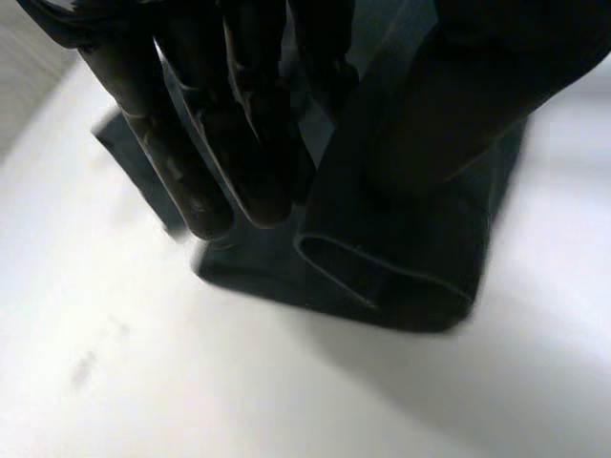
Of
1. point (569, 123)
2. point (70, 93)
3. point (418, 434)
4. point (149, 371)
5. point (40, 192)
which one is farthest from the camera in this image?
point (70, 93)

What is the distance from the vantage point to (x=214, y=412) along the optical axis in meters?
0.24

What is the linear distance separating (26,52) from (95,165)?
397 millimetres

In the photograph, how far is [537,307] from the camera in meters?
0.19

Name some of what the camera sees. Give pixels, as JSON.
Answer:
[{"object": "garment", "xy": [401, 267]}]

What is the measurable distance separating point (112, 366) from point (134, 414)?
0.159ft

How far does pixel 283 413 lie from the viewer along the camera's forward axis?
8.68 inches

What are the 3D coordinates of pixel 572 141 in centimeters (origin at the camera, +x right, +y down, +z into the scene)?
(15.9, -5.4, 22.3)

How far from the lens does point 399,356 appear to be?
20.7 centimetres

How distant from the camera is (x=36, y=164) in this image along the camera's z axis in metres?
0.57

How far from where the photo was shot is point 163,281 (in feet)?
1.02

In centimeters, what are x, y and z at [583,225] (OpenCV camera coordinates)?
(14.9, -0.4, 19.9)

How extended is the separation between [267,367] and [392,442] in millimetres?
85

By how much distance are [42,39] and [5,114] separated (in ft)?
0.50

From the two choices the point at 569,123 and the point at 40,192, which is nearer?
the point at 569,123

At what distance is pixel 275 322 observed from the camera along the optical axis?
24.7 cm

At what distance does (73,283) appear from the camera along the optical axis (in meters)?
0.37

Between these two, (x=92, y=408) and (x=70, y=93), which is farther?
(x=70, y=93)
